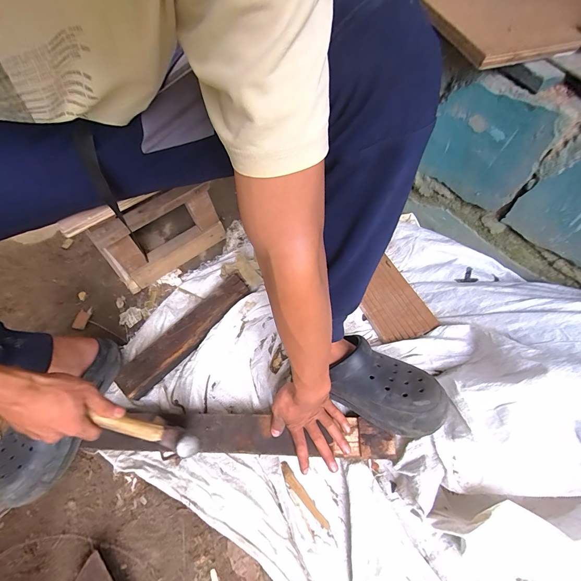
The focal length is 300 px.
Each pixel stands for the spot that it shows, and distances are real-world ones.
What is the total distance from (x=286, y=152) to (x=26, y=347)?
50.5 cm

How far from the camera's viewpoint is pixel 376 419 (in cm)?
47.6

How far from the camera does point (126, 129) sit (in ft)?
1.024

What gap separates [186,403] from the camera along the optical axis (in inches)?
23.10

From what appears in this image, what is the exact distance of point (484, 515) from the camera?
0.396 m

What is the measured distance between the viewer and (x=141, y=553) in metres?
0.483

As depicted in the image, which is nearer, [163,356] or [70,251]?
[163,356]

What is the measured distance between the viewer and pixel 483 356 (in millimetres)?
532

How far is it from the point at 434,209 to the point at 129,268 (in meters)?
0.698

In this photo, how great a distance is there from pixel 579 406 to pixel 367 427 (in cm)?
29.2

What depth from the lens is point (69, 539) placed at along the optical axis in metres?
0.498

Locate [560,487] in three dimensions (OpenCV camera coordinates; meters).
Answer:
(0.365, 0.266, 0.410)

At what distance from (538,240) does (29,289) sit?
1.123m

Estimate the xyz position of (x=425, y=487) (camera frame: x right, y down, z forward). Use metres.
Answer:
(0.193, 0.280, 0.433)

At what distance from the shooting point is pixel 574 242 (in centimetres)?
52.6

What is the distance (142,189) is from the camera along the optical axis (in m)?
0.400

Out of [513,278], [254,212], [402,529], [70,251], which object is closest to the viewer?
[254,212]

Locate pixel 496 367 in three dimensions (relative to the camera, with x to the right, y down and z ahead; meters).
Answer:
(0.333, 0.124, 0.491)

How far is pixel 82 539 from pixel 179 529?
6.24 inches

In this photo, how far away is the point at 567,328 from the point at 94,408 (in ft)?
2.309

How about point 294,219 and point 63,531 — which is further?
point 63,531

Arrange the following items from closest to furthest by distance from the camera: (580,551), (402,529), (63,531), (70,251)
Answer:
(580,551), (402,529), (63,531), (70,251)
